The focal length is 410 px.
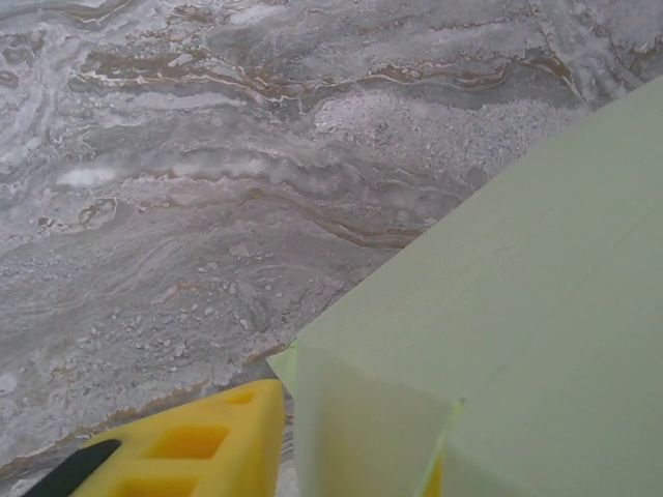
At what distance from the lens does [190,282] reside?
0.209m

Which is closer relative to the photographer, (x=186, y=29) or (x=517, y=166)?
(x=517, y=166)

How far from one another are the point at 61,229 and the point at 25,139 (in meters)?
0.070

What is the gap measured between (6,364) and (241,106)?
7.29 inches

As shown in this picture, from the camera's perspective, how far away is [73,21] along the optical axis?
278 millimetres

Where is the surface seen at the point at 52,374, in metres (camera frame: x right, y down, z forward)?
(-0.136, 0.060, 0.193)

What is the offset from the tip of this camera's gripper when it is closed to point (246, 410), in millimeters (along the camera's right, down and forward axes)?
(-18, -6, -19)

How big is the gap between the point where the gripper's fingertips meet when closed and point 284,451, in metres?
0.107

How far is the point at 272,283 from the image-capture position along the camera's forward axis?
20.9 cm

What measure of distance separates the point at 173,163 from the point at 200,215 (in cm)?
4.0

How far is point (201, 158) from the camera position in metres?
0.237

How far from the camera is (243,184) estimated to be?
9.06 inches

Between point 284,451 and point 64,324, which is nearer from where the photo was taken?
point 284,451

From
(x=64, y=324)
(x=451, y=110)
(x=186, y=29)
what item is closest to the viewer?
(x=64, y=324)

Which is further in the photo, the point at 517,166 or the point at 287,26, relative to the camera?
the point at 287,26

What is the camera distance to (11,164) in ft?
0.775

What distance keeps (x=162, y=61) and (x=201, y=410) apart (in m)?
0.260

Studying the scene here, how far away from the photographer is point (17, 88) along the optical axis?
257mm

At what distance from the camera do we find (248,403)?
7.7cm

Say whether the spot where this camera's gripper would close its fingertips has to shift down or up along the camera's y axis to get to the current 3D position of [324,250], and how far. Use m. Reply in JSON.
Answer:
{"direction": "up", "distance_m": 0.035}

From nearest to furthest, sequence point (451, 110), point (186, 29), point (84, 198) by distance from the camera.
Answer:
point (84, 198)
point (451, 110)
point (186, 29)

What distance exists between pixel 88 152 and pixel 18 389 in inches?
5.24

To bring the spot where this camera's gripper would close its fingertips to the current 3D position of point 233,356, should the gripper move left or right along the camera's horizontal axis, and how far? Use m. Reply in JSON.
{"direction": "left", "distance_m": 0.051}

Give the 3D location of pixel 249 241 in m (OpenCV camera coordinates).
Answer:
(-0.047, -0.004, 0.218)

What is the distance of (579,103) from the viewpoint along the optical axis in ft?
0.819

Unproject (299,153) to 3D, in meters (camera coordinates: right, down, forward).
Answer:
(-0.021, -0.056, 0.238)

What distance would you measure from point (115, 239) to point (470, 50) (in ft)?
0.814
